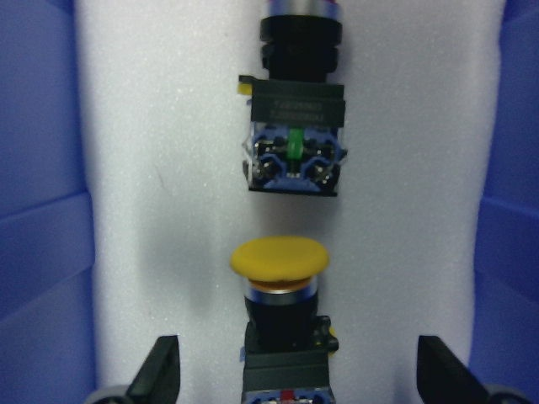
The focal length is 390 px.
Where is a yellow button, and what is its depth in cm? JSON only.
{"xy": [278, 258], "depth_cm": 15.0}
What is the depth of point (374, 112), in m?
0.163
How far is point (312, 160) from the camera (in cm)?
13.8
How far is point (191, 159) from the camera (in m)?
0.166
